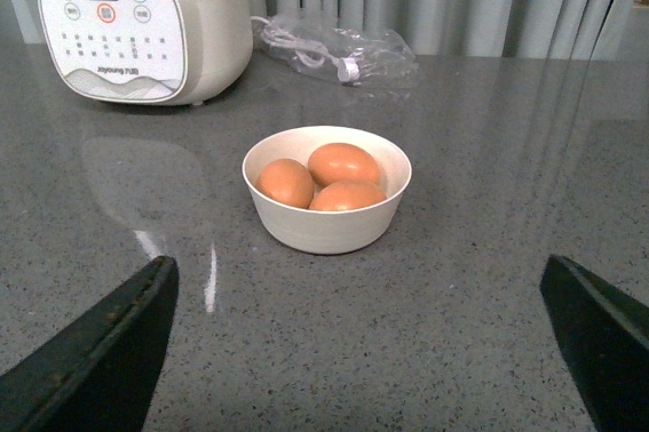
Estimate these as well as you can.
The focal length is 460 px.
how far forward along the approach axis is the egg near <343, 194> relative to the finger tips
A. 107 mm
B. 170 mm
B
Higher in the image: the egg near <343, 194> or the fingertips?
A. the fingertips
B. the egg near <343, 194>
B
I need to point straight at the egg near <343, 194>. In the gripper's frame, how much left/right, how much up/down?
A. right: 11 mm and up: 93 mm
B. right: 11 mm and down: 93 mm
B
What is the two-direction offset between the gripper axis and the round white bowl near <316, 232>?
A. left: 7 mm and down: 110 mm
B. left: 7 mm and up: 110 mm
A
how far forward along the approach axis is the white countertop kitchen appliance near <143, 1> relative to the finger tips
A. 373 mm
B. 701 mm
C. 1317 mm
A
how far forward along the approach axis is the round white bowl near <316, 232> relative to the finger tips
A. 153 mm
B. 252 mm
A
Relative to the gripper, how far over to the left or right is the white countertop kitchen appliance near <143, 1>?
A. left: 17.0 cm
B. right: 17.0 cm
A
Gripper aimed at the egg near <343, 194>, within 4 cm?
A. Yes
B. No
B
